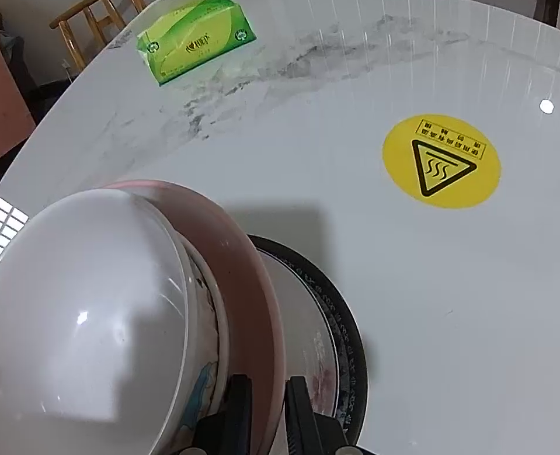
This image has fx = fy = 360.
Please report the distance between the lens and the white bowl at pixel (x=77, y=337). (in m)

0.143 m.

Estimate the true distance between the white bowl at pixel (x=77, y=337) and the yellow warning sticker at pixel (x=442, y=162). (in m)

0.276 m.

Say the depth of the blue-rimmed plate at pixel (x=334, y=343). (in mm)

178 mm.

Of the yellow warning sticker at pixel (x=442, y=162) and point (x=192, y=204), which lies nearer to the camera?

Point (x=192, y=204).

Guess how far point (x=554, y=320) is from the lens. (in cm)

18.6 cm.

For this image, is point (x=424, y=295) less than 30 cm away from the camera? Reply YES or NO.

YES.

